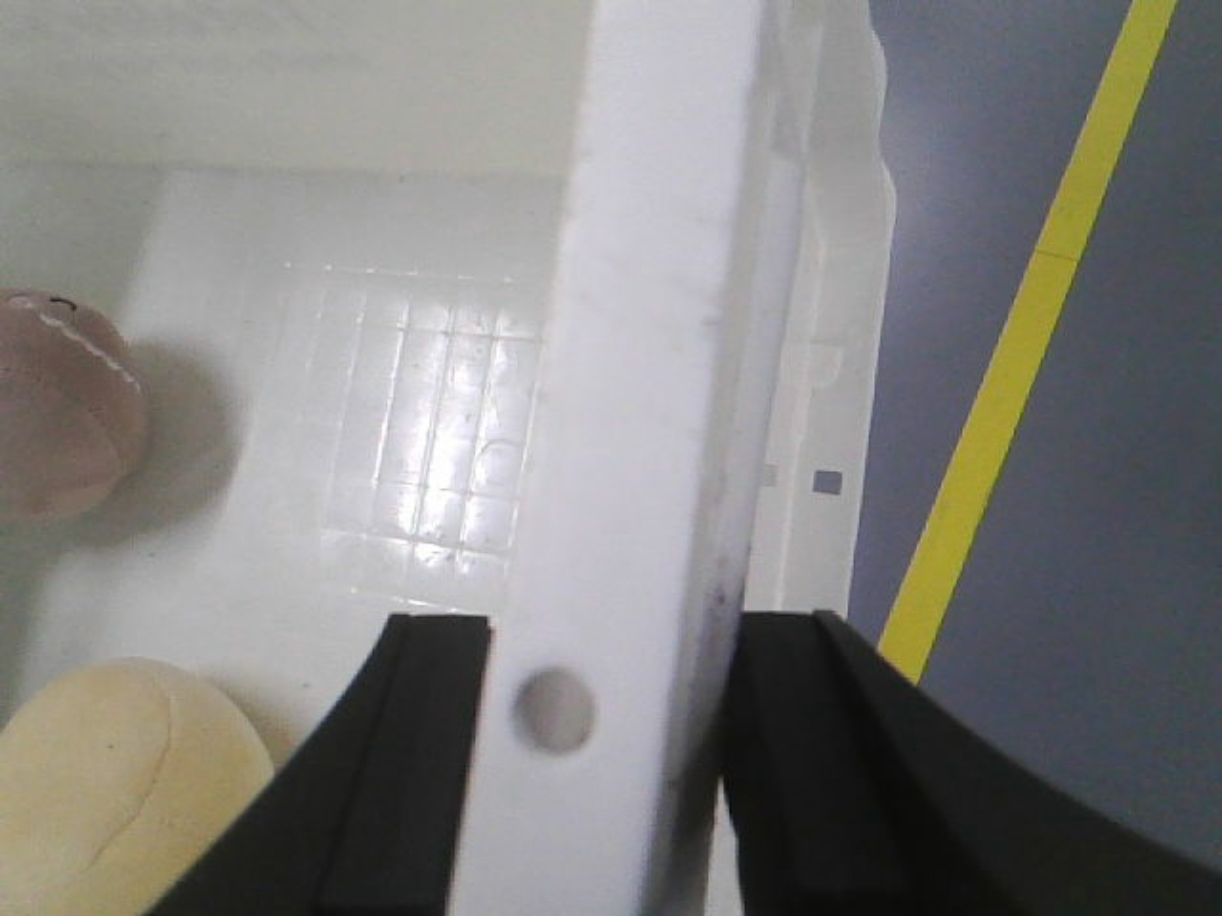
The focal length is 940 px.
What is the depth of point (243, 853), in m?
0.071
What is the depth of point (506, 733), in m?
0.072
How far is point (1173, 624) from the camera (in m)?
1.003
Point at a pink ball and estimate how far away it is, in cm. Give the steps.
Position in the image: (73, 405)
Edges: (74, 302), (74, 514)
Size in the image = 514 - 302 = 212 px
Real size ≈ 7.6 cm
Depth = focal length × real size / size in the image = 940 × 7.6 / 212 = 33.7 cm
